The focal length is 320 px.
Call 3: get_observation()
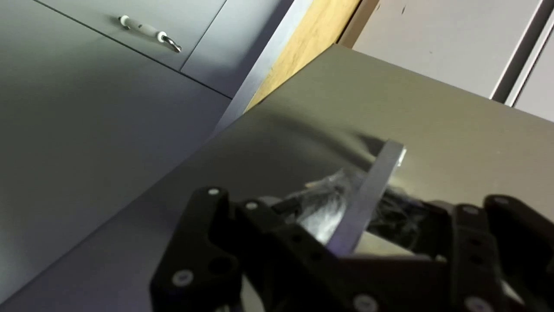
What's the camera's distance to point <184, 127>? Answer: 488 mm
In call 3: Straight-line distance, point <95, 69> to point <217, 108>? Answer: 254 mm
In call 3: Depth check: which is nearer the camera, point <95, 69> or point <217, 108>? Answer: point <217, 108>
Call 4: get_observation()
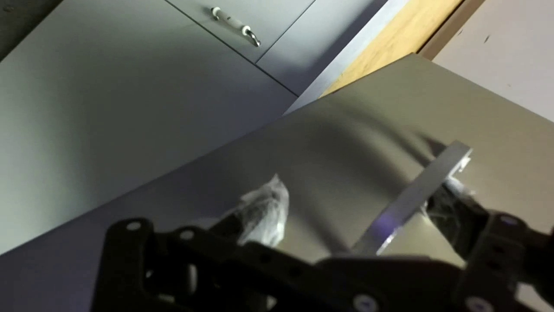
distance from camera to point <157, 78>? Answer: 614 mm
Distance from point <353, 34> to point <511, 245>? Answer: 495 mm
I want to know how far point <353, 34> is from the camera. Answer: 525 mm
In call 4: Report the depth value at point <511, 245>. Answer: 90 mm
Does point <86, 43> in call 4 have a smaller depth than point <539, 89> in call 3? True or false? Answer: false
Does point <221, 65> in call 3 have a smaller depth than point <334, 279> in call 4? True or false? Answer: false
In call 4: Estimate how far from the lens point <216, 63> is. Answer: 588 mm
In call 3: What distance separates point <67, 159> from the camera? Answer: 514 mm
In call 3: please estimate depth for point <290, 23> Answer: 484 mm
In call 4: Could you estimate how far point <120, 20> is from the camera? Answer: 714 mm
